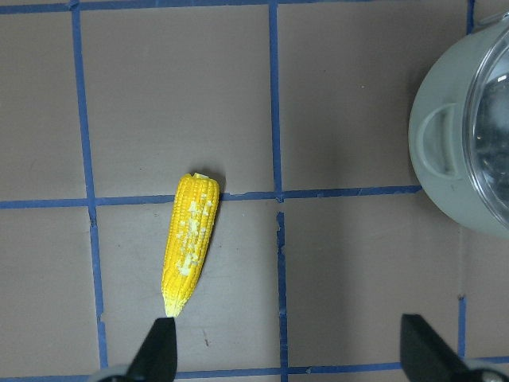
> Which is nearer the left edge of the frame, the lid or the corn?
the corn
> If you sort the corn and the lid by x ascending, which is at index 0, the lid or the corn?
the corn
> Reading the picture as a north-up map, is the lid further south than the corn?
no
